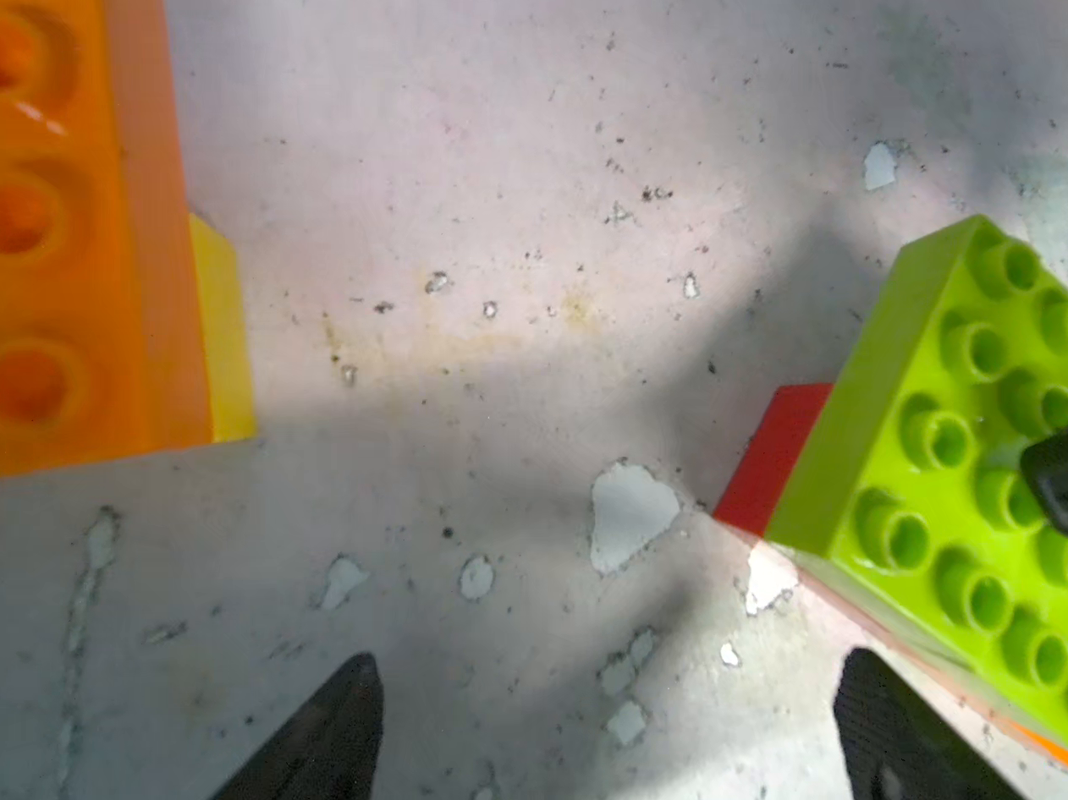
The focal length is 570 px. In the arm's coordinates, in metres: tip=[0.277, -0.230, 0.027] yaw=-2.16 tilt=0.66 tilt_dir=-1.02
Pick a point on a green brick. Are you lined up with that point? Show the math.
Green brick: pixel (987, 358)
Where the gripper would land, going straight down: (587, 626)
Error right in the image: about 0.060 m
Error up in the image: about 0.046 m
Image right, in the arm's axes = (cos(yaw), sin(yaw)) = (cos(-2.16), sin(-2.16)) = (-0.556, -0.831)
Image up, in the arm's axes = (-sin(yaw), cos(yaw)) = (0.831, -0.556)
Move = error right * image right + error up * image up = 0.060 * (-0.556, -0.831) + 0.046 * (0.831, -0.556) = (0.005, -0.075) m
Goal = tip + move = (0.277, -0.230) + (0.005, -0.075) = (0.282, -0.305) m
Distance to move = sqrt(0.005^2 + (-0.075)^2) = 0.075 m
Lined up (within 0.02 m)? 0.075 >= 0.02, so no
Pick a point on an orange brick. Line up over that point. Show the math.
Orange brick: pixel (11, 352)
Where the gripper would land, going straight down: (587, 626)
Error right in the image: about -0.072 m
Error up in the image: about 0.045 m
Image right, in the arm's axes = (cos(yaw), sin(yaw)) = (cos(-2.16), sin(-2.16)) = (-0.556, -0.831)
Image up, in the arm's axes = (-sin(yaw), cos(yaw)) = (0.831, -0.556)
Move = error right * image right + error up * image up = -0.072 * (-0.556, -0.831) + 0.045 * (0.831, -0.556) = (0.077, 0.035) m
Goal = tip + move = (0.277, -0.230) + (0.077, 0.035) = (0.354, -0.195) m
Distance to move = sqrt(0.077^2 + 0.035^2) = 0.085 m
Already lined up (within 0.02 m)? 0.085 >= 0.02, so no
